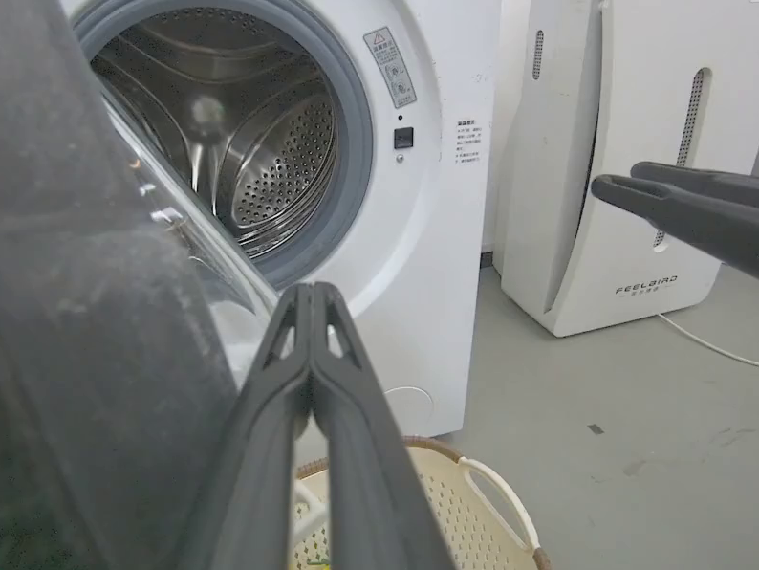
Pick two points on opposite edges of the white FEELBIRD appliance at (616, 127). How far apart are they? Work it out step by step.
Actual size ≈ 41.5 cm
Edges: (516, 112), (756, 148)
Apparent size = √((756 − 516)² + (148 − 112)²) = 243 px
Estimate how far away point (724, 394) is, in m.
0.765
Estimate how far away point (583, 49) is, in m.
0.701
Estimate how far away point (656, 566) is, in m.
0.539
